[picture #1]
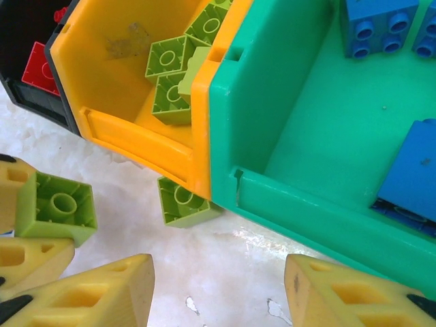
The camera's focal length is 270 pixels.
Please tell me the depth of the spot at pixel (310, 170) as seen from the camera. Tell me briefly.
Around 155 millimeters.
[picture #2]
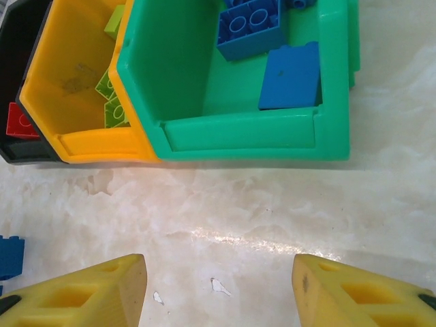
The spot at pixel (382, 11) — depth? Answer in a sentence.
I'd say 167 millimeters.
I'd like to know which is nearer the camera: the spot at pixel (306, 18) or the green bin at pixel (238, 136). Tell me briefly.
Looks like the green bin at pixel (238, 136).
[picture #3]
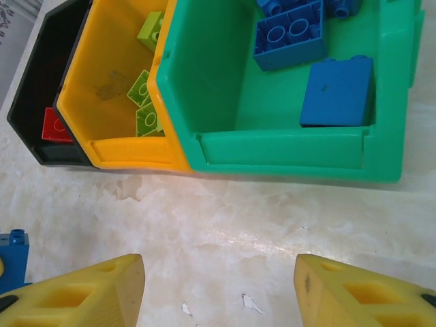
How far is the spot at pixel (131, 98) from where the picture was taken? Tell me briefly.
262 millimeters from the camera.
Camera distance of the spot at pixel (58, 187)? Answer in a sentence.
It's 347 millimeters away.
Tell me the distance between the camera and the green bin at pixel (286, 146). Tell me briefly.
Looks like 142 millimeters.
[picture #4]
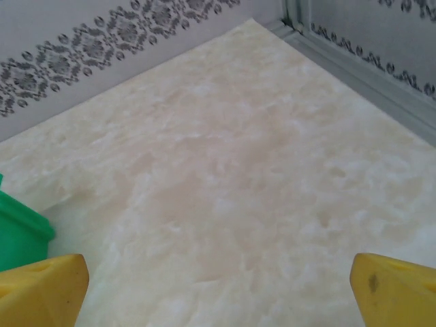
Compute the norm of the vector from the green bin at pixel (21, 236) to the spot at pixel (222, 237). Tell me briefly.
192 millimeters
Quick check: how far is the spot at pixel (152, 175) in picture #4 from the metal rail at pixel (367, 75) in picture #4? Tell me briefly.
290 millimeters or so.
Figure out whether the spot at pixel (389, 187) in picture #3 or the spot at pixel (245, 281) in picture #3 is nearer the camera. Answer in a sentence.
The spot at pixel (389, 187) in picture #3 is closer.
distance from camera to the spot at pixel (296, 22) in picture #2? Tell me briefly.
Close to 193 millimeters.
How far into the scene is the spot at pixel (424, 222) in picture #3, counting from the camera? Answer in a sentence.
Its depth is about 133 millimeters.
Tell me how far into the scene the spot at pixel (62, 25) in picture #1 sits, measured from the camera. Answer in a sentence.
I'd estimate 169 millimeters.
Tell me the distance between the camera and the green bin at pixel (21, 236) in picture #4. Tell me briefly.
Around 253 millimeters.
